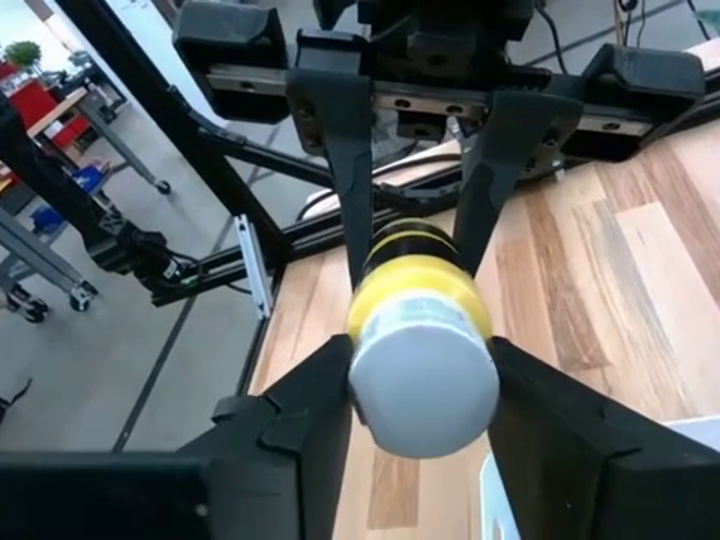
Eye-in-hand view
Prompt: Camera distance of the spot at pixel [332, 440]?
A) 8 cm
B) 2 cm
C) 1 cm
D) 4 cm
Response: A)

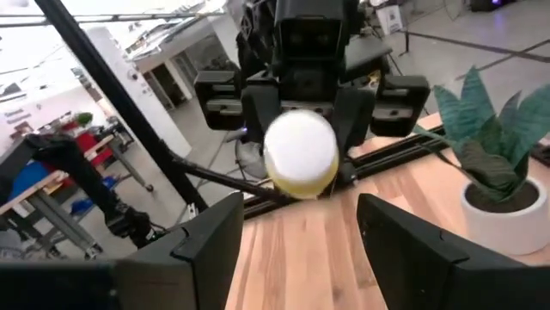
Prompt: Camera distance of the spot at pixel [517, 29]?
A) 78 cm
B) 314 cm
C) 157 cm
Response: B)

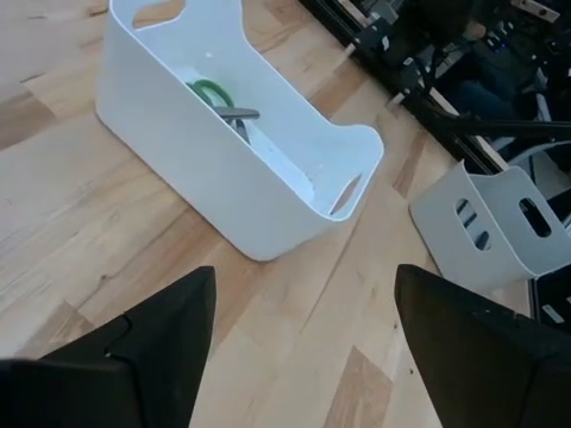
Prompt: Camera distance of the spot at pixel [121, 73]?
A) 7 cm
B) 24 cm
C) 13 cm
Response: B)

